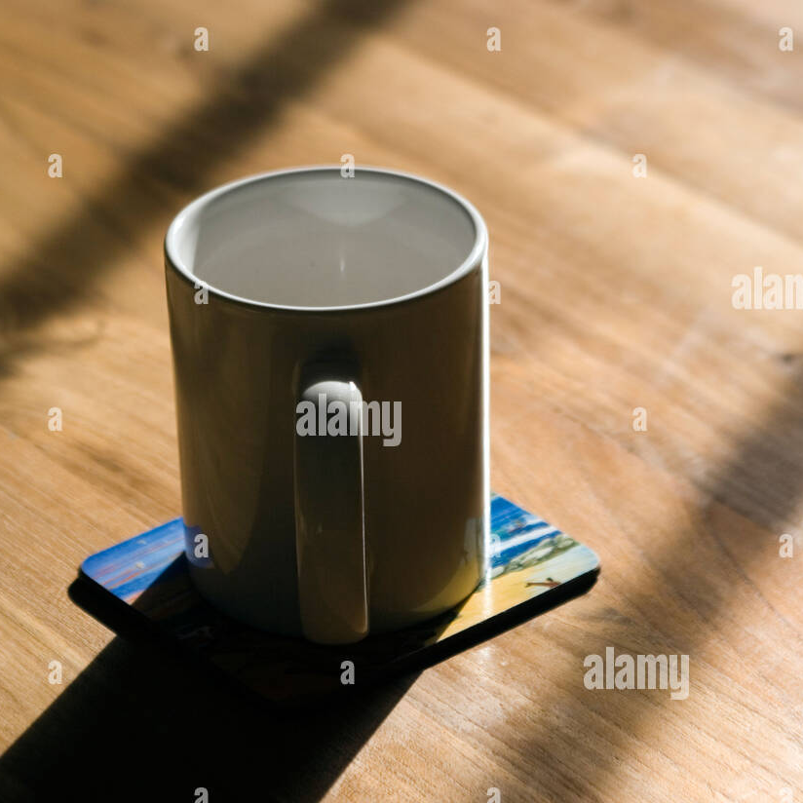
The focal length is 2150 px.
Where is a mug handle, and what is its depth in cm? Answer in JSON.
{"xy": [330, 521], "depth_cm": 50.8}
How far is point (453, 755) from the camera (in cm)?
53.0
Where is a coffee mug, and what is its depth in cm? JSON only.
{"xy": [331, 399], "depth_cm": 49.6}
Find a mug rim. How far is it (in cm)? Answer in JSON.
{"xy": [328, 310], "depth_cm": 50.4}
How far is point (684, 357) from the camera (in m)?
0.682
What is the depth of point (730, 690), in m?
0.549
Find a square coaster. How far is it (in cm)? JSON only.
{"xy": [312, 666], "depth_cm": 54.3}
